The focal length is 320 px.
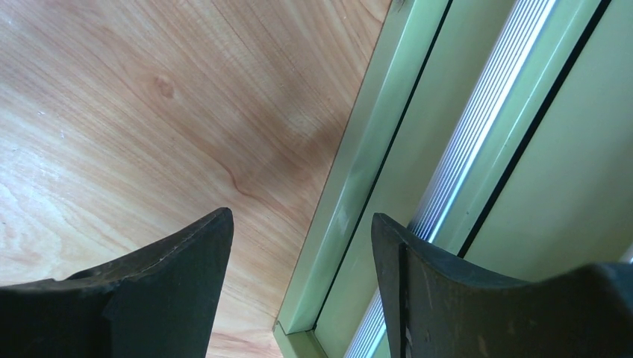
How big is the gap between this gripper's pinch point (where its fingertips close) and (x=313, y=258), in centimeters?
5.5

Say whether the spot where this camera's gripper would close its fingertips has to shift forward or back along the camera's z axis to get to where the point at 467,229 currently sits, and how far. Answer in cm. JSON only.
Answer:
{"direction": "back", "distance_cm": 2.5}

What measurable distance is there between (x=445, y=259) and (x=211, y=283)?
0.272 feet

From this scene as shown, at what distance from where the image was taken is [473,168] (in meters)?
0.112

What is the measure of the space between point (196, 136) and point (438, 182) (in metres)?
0.102

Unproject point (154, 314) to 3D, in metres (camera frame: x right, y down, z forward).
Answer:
(-0.039, 0.034, 0.078)

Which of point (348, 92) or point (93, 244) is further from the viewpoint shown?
point (348, 92)

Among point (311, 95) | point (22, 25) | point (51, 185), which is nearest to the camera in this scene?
point (22, 25)

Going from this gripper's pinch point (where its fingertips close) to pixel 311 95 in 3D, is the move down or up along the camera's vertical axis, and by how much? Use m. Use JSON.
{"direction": "up", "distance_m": 0.059}

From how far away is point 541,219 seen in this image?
0.110 metres

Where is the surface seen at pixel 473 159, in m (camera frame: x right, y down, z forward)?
(0.055, -0.006, 0.110)

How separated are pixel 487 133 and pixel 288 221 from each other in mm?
117

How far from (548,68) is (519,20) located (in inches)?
0.75

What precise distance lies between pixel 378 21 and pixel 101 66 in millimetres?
123

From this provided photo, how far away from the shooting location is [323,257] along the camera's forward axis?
0.192m

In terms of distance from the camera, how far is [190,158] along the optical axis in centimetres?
14.4

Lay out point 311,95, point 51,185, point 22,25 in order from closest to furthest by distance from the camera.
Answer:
point 22,25 → point 51,185 → point 311,95

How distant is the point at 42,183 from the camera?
12.1 cm

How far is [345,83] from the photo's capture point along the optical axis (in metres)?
0.166

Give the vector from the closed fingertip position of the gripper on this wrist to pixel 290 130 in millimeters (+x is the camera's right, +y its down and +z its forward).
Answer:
(-6, -42, 13)

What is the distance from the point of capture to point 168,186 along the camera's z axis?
14.5 cm

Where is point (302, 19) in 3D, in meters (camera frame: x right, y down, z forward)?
(-0.005, -0.069, 0.140)

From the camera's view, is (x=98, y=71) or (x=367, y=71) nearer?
(x=98, y=71)

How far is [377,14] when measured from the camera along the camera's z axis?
156 mm

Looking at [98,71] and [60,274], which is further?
[60,274]

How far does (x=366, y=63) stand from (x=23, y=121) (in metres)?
0.146

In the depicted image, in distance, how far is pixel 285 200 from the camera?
181 mm
